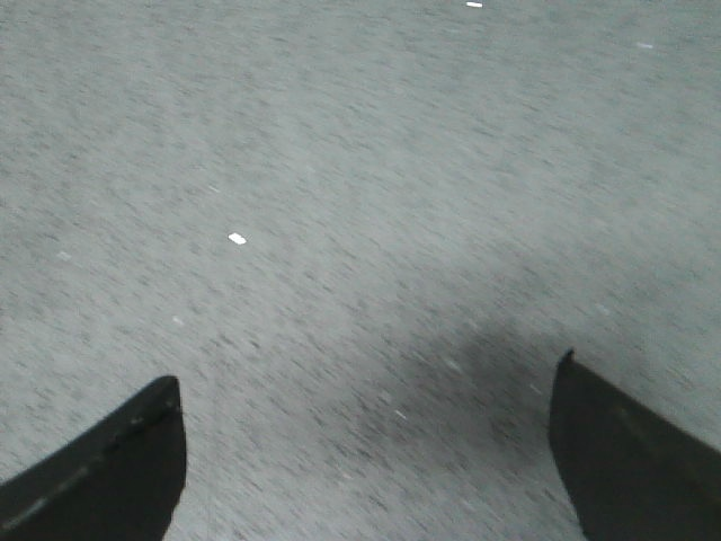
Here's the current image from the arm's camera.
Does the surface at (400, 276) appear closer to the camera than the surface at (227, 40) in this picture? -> yes
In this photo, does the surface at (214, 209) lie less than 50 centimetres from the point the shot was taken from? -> yes
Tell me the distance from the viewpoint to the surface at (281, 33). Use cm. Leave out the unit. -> 38.5
